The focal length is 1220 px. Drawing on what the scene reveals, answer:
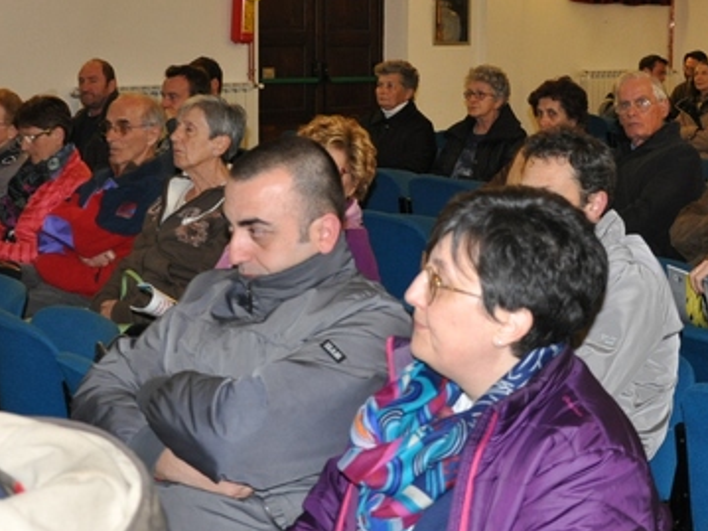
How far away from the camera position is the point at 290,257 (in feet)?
7.76

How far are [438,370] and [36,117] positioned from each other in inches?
146

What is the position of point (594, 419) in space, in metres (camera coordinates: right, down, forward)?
(0.32, 0.20, 1.60)

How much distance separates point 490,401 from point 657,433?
1.16 metres

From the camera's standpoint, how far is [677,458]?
258cm

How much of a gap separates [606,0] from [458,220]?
10.7m

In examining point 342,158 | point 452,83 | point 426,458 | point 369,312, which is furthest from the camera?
point 452,83

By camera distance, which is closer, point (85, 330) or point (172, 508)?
point (172, 508)

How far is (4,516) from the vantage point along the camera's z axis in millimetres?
1118

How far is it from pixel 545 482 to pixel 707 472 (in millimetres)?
1064

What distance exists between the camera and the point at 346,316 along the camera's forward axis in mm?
2269

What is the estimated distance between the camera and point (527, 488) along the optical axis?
5.11ft

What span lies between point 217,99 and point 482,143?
2.46m

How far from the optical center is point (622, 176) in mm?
4796

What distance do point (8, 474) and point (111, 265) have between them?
10.6 ft

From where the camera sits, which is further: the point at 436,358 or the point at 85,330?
the point at 85,330

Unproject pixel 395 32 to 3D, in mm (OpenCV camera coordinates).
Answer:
(353, -1983, 10285)

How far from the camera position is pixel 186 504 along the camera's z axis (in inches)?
89.6

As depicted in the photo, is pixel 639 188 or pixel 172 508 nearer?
pixel 172 508

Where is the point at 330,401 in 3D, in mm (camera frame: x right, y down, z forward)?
(-39, 237, 2174)

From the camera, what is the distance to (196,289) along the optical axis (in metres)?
2.55

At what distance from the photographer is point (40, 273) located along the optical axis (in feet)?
15.1

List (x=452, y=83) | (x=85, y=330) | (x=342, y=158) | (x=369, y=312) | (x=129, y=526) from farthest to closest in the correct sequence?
(x=452, y=83) → (x=342, y=158) → (x=85, y=330) → (x=369, y=312) → (x=129, y=526)
